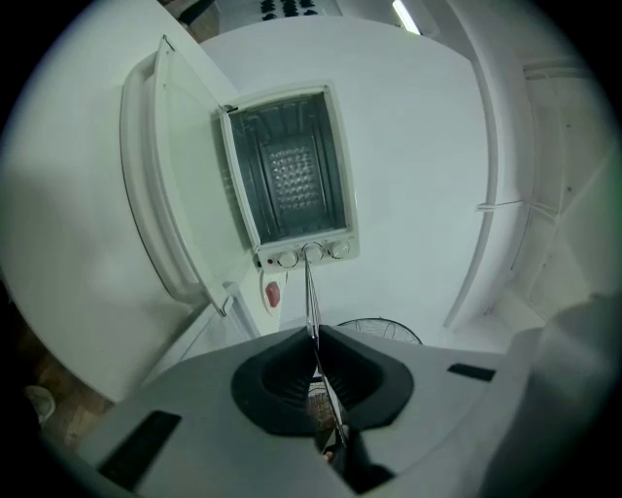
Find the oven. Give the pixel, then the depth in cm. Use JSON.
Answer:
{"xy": [292, 176], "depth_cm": 48.2}

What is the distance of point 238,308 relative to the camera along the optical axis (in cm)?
22.8

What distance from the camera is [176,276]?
0.12 m

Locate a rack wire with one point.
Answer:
(311, 293)

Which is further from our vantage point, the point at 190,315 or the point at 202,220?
the point at 202,220

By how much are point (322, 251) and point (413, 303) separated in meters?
0.97

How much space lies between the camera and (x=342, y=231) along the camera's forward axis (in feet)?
1.10

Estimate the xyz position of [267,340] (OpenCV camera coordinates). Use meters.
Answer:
(-0.027, 0.054, 0.079)

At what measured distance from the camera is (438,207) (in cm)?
60.0

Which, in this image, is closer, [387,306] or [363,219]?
[363,219]

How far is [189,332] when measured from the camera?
4.60 inches

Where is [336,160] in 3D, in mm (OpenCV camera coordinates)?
(51, -197, 280)

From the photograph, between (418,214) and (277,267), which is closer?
(277,267)

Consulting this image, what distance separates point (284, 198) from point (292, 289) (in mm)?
446

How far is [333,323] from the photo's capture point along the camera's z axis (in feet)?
2.91

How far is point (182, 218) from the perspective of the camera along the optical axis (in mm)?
100

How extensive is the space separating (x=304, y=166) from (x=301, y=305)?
68.0 centimetres

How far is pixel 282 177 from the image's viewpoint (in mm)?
479

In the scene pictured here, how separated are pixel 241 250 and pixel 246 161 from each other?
22.9 centimetres
